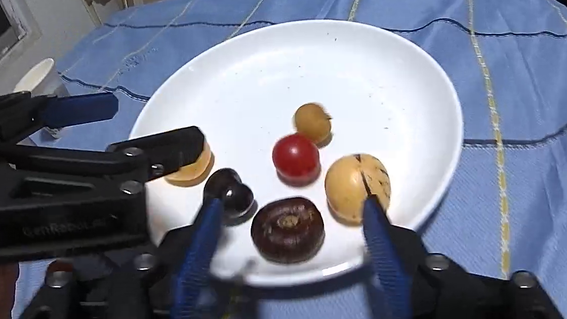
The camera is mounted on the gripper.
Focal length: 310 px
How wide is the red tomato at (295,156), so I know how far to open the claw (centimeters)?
The real-world width of the red tomato at (295,156) is close to 2.9 cm.
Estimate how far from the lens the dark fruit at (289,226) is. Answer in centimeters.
From the lens, the dark fruit at (289,226) is about 16.4 cm away.
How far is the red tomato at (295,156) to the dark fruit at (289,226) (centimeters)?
In the real scene, the red tomato at (295,156) and the dark fruit at (289,226) are separated by 4.9 cm, point to point.
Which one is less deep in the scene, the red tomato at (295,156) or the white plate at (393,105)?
Between the red tomato at (295,156) and the white plate at (393,105), the one more in the foreground is the red tomato.
